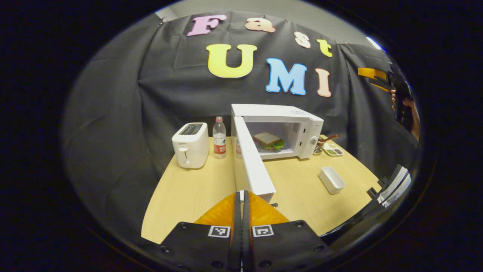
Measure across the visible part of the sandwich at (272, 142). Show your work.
Actual size ≈ 17.7 cm
Edges: (254, 135), (282, 147)
Apparent size = √((282 - 254)² + (147 - 135)²) = 30 px
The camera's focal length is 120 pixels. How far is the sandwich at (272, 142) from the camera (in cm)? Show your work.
Depth = focal length · actual size / apparent size = 120 · 17.7 / 30 = 70.8 cm
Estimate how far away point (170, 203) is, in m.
0.317
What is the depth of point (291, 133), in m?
0.653
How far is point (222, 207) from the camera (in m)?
0.101
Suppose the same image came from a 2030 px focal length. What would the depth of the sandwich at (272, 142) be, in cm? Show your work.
Depth = focal length · actual size / apparent size = 2030 · 17.7 / 30 = 1197.7 cm
